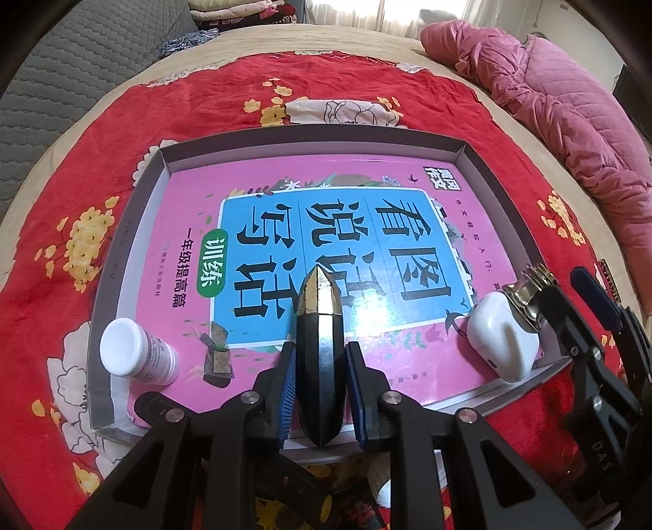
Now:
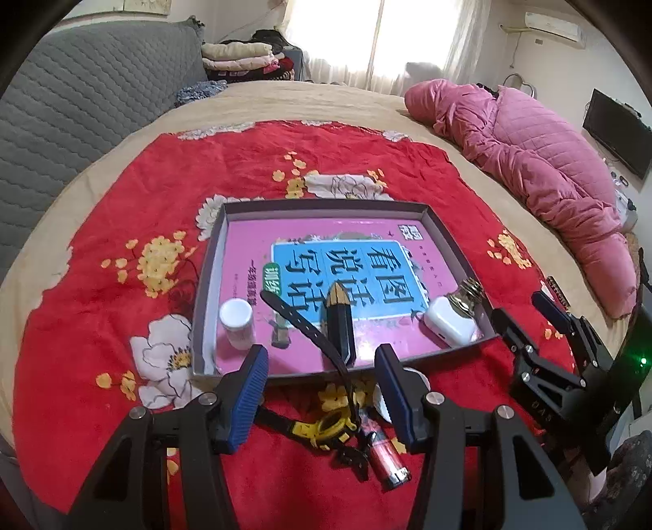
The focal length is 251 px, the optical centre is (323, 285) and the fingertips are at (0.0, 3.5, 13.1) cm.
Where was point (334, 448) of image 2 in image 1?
out of view
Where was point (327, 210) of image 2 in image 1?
[313, 143]
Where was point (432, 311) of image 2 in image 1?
[481, 318]
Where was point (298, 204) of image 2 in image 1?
[270, 136]
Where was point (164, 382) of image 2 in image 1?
[76, 426]
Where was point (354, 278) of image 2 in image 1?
[351, 253]
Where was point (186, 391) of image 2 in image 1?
[99, 442]
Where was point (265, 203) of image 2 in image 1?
[216, 138]
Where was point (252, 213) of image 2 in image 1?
[202, 156]
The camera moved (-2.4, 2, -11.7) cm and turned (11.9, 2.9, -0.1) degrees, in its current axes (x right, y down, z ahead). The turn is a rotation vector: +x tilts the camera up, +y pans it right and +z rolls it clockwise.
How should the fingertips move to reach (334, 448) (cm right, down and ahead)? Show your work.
Match in image 1: out of view, so can't triangulate
Depth ≈ 15.7 cm
Right of the camera ≈ 0.8 cm
Down from the camera ≈ 12.1 cm
Offset = (right, down, depth) - fingertips = (0.8, 12.1, 15.7) - (0.0, 3.5, 13.1) = (0.8, 8.6, 2.6) cm
Would closing now pinch that exact spot? no
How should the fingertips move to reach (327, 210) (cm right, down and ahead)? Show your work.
Match in image 1: (313, 143)
Lens distortion: noticeable, but triangulation still works here
With the camera's turn undone = (313, 143) rotated by (-11.9, -2.9, 0.1) degrees = (302, 205)
Disparity in x = 302 - 327 = -25 px
Pixels from centre = 302 - 323 = -21 px
Depth = (focal length × move right - pixels from centre × move ahead) / disparity = (251 × (-2.4) - (-21) × (-11.7)) / (-25) = (-602.4 - 245.7) / (-25) = -848.1 / (-25) = 33.9 cm
Right of the camera ≈ 0.5 cm
Down from the camera ≈ -10.3 cm
Offset = (right, down, depth) - fingertips = (0.5, -10.3, 33.9) - (0.0, 3.5, 13.1) = (0.5, -13.8, 20.8) cm
Would closing now pinch that exact spot? no
